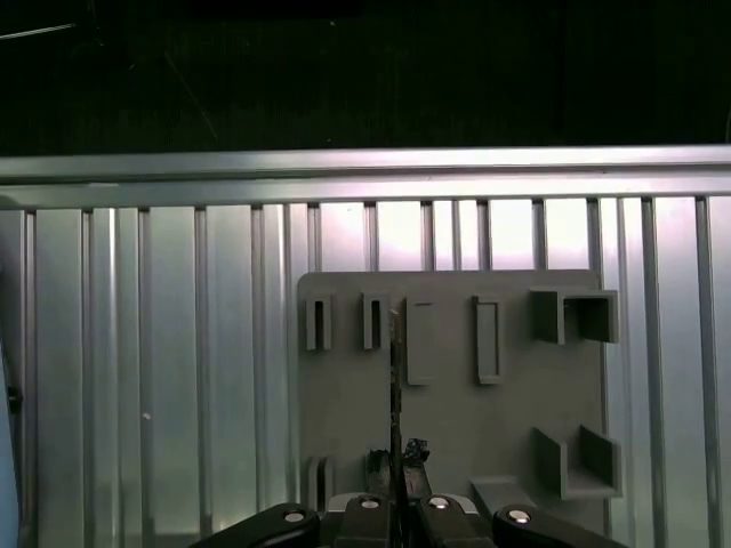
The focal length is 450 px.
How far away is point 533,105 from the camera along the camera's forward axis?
1.15m

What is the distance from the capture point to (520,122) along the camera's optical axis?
1147mm

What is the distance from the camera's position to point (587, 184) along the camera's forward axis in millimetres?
321

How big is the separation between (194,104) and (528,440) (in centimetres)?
112.2

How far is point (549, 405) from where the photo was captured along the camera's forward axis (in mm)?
310

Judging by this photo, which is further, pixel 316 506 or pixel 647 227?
pixel 647 227

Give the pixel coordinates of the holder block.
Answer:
(457,422)

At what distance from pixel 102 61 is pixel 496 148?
118.8 cm

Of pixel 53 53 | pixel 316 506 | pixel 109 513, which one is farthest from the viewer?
pixel 53 53

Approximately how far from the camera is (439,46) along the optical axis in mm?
1146

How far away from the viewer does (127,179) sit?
0.32 m

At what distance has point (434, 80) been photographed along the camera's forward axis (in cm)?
114.3

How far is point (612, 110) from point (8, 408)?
133.8cm

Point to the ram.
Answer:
(394, 378)

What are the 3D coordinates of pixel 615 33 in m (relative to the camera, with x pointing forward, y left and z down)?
(1.170, -0.653, -0.642)

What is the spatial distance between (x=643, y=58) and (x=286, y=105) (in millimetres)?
940

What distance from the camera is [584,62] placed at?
116.2 centimetres

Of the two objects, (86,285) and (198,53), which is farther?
(198,53)

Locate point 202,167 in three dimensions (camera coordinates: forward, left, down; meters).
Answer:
(0.314, 0.114, -0.078)
